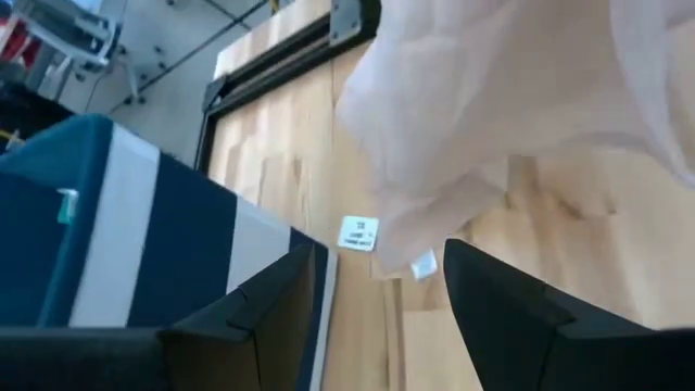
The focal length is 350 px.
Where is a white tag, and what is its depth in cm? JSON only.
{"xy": [361, 227], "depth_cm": 38.2}
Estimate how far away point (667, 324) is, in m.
0.22
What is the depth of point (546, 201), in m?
0.28
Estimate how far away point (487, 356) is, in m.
0.08
